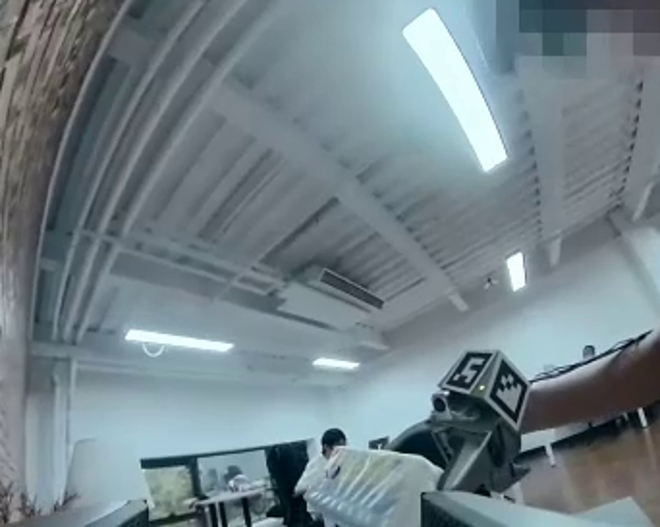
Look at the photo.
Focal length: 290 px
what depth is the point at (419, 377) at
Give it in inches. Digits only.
182.0
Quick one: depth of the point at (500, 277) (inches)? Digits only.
177.2
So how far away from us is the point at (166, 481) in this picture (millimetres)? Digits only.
2701
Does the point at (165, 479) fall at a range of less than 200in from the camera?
yes
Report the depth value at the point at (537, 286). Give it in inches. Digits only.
168.4
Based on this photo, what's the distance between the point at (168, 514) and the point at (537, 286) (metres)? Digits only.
6.344
